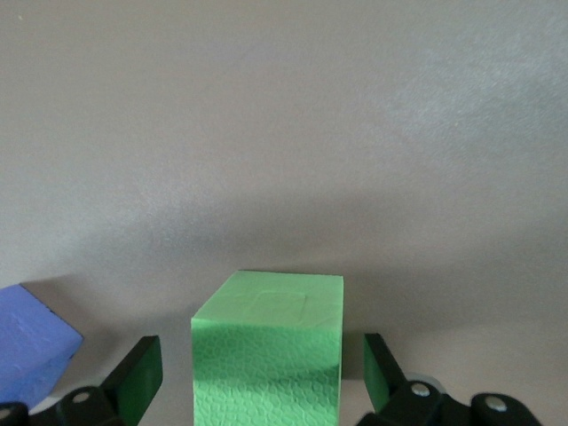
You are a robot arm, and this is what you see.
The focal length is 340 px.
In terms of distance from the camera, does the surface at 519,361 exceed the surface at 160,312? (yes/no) no
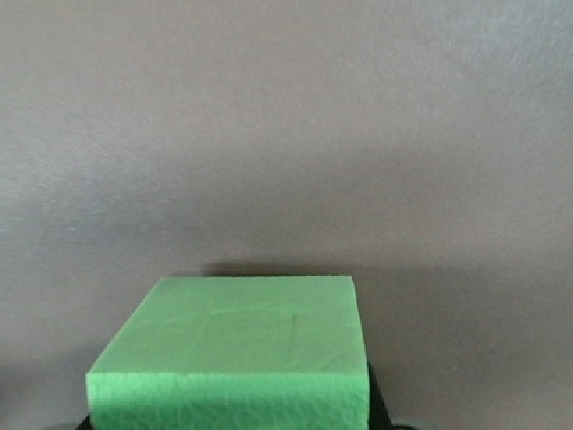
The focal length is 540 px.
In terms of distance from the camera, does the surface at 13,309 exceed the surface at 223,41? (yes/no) yes
